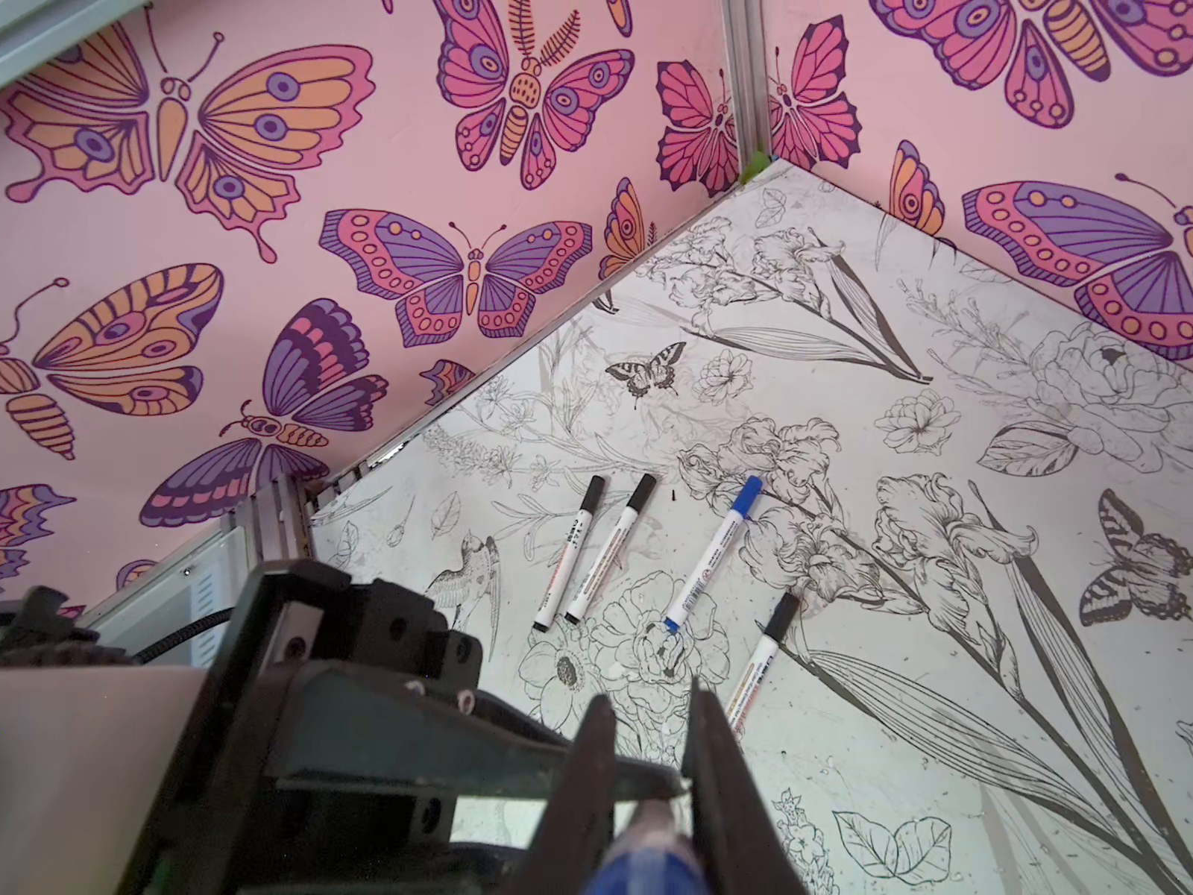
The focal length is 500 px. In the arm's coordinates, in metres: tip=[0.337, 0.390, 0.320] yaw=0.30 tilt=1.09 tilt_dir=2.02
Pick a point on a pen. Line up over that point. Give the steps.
Pen: pixel (595, 486)
Going straight down, the gripper lands at: (769, 783)
Gap right in the image ≈ -0.129 m
Gap up in the image ≈ 0.221 m
Image right, in the arm's axes = (cos(yaw), sin(yaw)) = (cos(0.30), sin(0.30)) = (0.955, 0.296)
Image up, in the arm's axes = (-sin(yaw), cos(yaw)) = (-0.296, 0.955)
Move = gap right * image right + gap up * image up = -0.129 * (0.955, 0.296) + 0.221 * (-0.296, 0.955) = (-0.189, 0.173) m
Target = tip + move = (0.337, 0.390) + (-0.189, 0.173) = (0.148, 0.563) m
Distance to move = sqrt((-0.189)^2 + 0.173^2) = 0.256 m
Lined up before moving (within 0.02 m)? 0.256 >= 0.02, so no
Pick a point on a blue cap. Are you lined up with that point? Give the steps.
Blue cap: pixel (744, 501)
Going straight down, the gripper lands at: (769, 783)
Gap right in the image ≈ 0.006 m (measured in the arm's xy plane; from this camera angle, the point appears left of the landing spot)
Gap up in the image ≈ 0.186 m
Image right, in the arm's axes = (cos(yaw), sin(yaw)) = (cos(0.30), sin(0.30)) = (0.955, 0.296)
Image up, in the arm's axes = (-sin(yaw), cos(yaw)) = (-0.296, 0.955)
Move = gap right * image right + gap up * image up = 0.006 * (0.955, 0.296) + 0.186 * (-0.296, 0.955) = (-0.049, 0.179) m
Target = tip + move = (0.337, 0.390) + (-0.049, 0.179) = (0.288, 0.569) m
Distance to move = sqrt((-0.049)^2 + 0.179^2) = 0.186 m
Lined up (within 0.02 m)? 0.186 >= 0.02, so no
